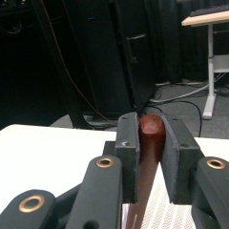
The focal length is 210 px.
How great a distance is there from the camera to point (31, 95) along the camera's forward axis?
4.755 feet

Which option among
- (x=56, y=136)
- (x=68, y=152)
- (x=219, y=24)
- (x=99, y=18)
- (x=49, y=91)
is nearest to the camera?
(x=68, y=152)

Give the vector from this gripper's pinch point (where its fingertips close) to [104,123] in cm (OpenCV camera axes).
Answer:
(-9.8, 7.1, 166.0)

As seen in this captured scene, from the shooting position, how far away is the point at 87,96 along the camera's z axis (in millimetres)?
1666

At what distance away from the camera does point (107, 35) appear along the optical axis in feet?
4.59

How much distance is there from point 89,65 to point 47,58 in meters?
0.30

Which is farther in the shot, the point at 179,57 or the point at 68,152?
the point at 179,57

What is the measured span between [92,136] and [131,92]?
3.892 ft

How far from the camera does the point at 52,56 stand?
4.770 ft

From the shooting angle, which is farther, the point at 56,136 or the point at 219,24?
the point at 219,24

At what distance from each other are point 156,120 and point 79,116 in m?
1.63

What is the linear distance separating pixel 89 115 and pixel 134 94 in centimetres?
42.1

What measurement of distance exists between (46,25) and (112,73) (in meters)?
0.53

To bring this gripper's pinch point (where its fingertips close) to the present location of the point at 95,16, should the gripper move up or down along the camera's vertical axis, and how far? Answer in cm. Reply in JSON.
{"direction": "up", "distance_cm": 64.1}

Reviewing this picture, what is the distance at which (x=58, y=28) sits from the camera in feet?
4.67

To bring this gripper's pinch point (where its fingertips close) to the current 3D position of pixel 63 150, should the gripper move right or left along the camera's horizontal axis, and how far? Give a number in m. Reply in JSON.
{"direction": "left", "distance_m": 0.123}

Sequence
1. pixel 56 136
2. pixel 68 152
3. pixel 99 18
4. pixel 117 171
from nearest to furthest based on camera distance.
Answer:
pixel 117 171, pixel 68 152, pixel 56 136, pixel 99 18

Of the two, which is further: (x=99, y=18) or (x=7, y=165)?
(x=99, y=18)

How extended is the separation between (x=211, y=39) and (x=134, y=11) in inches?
25.54

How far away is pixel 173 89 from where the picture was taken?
7.285 feet

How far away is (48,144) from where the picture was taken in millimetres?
483

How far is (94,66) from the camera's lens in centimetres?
152.1

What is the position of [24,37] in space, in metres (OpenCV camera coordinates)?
(-0.580, -0.496, 1.371)

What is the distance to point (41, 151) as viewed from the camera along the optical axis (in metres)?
0.47

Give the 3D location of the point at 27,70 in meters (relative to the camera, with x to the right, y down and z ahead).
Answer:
(-0.574, -0.293, 1.404)

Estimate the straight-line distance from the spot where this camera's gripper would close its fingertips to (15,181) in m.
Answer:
0.36

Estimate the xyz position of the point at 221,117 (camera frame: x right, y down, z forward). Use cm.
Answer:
(86.4, 2.7, 161.4)
